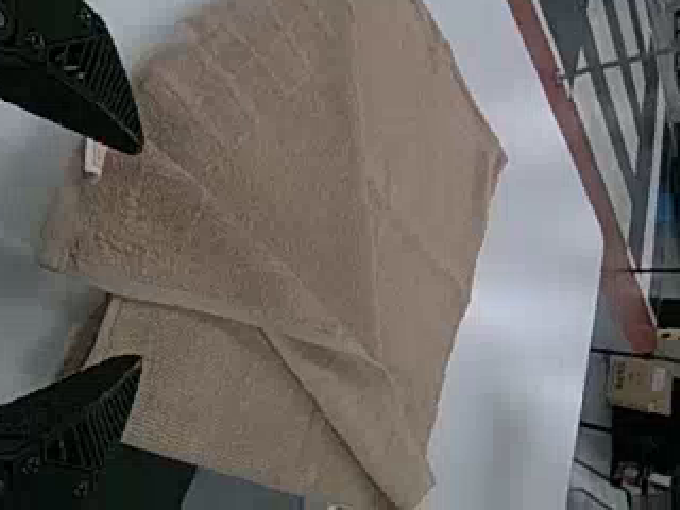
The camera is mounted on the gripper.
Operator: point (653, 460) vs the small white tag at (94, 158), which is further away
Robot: point (653, 460)
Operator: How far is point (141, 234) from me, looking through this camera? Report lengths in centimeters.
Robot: 25.3
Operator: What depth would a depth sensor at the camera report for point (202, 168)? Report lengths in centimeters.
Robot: 27.8
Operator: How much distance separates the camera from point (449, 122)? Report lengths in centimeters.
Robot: 48.1
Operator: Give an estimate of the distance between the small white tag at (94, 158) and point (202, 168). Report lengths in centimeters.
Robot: 6.3
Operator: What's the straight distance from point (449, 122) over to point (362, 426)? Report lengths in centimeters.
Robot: 31.1
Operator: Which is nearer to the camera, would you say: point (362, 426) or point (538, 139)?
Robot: point (362, 426)
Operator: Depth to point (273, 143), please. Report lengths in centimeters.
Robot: 31.5
